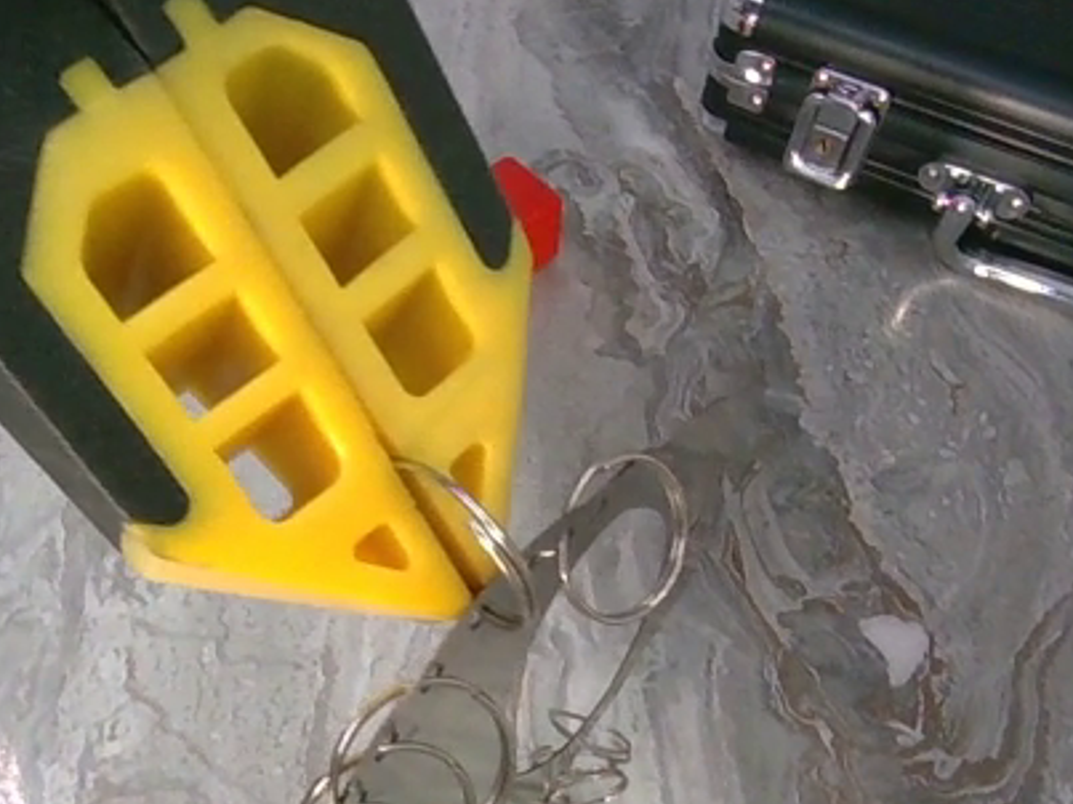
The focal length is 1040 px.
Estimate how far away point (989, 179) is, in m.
0.34
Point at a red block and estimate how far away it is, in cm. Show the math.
Location: (539, 208)
Opposite edges: (516, 160), (555, 254)
Apparent size = √((555 − 516)² + (254 − 160)²) = 102 px
Actual size ≈ 3.5 cm
Distance from the camera = focal length × actual size ÷ apparent size = 1040 × 3.5 ÷ 102 = 35.7 cm
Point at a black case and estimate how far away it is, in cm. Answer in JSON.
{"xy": [1018, 65], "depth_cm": 32.0}
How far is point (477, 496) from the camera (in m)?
0.11
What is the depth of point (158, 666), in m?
0.31
